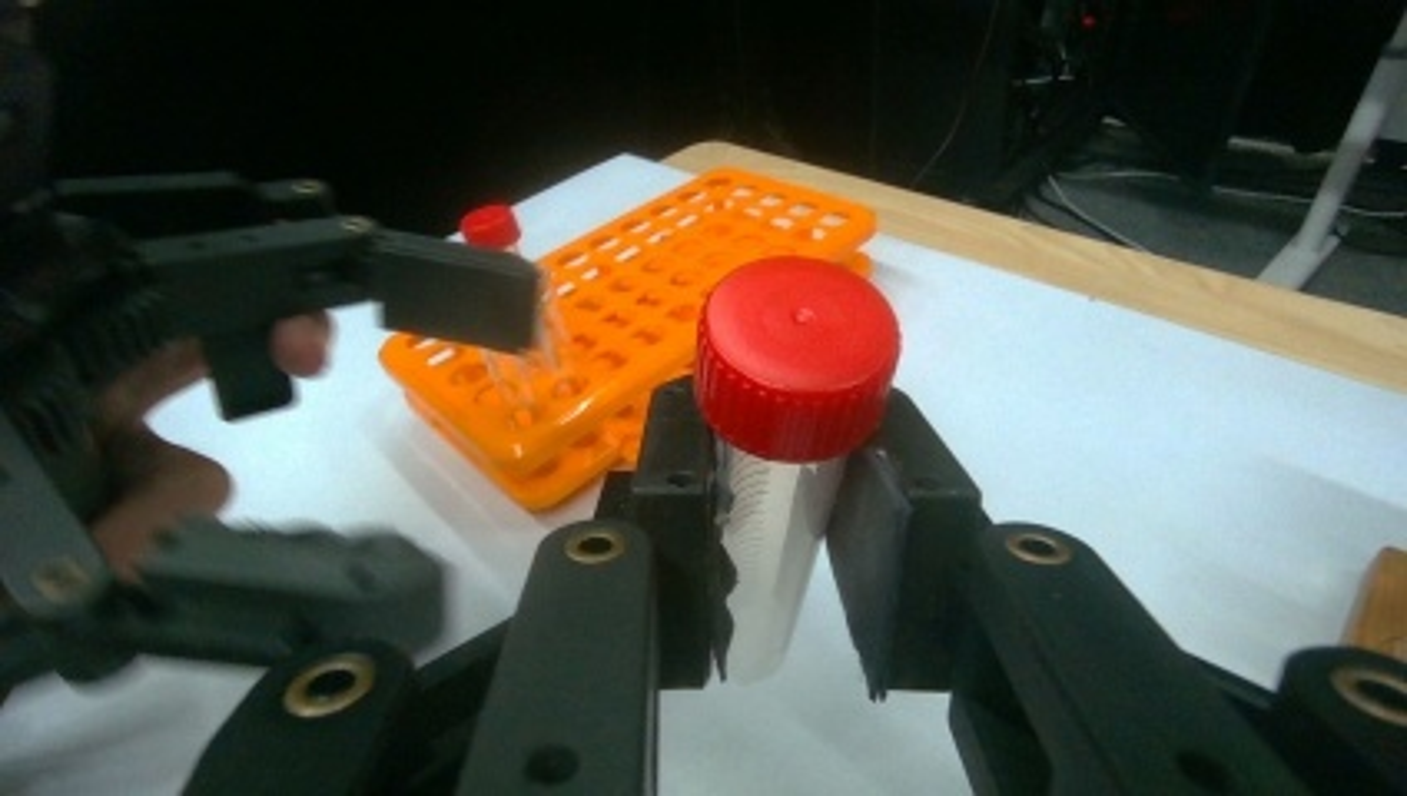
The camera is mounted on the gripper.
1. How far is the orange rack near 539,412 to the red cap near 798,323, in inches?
The direct distance between the orange rack near 539,412 and the red cap near 798,323 works out to 9 inches.
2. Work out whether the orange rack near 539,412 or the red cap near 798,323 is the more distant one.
Depth comparison of the orange rack near 539,412 and the red cap near 798,323: the farther is the orange rack.
